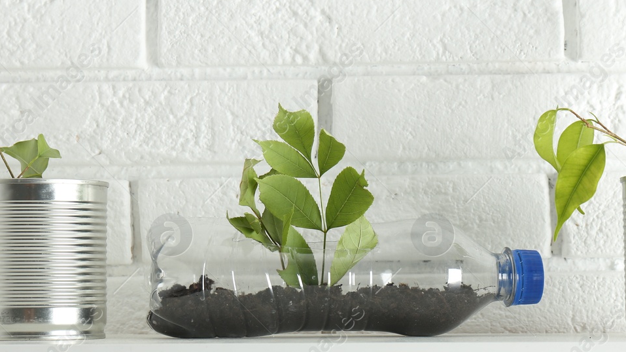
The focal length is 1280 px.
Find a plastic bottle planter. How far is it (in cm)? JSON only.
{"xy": [362, 299], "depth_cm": 70.5}
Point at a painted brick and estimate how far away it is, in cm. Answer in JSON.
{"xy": [499, 113], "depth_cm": 81.4}
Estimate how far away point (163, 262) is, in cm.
72.4
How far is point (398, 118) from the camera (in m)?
0.816
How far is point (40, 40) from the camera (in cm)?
83.1
